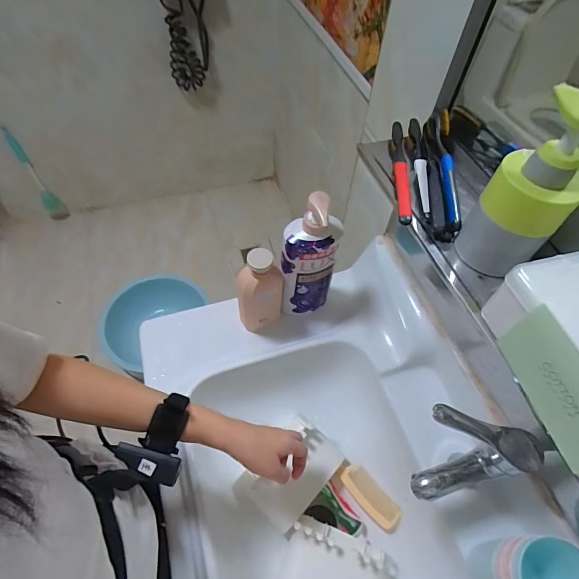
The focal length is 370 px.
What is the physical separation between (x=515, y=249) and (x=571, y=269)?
5.8cm

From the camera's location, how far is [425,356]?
606 millimetres

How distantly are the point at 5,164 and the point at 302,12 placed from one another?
4.215 feet

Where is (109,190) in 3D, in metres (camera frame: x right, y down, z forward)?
(-0.844, -0.464, 1.756)

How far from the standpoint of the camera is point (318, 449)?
0.594 meters

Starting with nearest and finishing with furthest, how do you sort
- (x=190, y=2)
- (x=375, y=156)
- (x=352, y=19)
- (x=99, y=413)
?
(x=99, y=413)
(x=375, y=156)
(x=352, y=19)
(x=190, y=2)

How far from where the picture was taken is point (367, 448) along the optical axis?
61.4cm

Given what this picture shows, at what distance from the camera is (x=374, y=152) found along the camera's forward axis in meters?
0.512

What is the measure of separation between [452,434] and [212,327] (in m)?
0.425

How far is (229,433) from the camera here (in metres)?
0.407

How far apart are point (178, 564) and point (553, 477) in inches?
20.84

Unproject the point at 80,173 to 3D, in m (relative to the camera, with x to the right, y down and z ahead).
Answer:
(-0.939, -0.520, 1.681)

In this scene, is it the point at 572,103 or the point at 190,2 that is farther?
the point at 190,2

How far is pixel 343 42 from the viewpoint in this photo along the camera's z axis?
0.953 metres

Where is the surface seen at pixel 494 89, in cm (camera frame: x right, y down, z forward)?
(101.5, -98.3, 181.7)

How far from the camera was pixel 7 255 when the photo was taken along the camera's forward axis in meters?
1.677

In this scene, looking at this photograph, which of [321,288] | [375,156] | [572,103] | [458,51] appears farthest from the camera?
[321,288]

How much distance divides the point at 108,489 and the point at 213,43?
5.057 feet

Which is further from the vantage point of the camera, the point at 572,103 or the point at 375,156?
the point at 375,156

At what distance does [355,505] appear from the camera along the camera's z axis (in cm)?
60.3

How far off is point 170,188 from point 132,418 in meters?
1.631

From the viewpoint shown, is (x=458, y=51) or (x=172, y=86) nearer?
(x=458, y=51)

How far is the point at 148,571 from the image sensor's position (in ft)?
1.289
